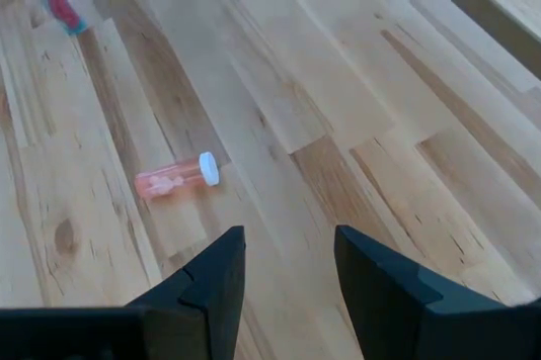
Could you estimate the x, y, z coordinates of the pink bottle relative to the camera? I'd like them in cm, and the axes are x right, y down, z forward. (-6.2, -0.7, 27.9)
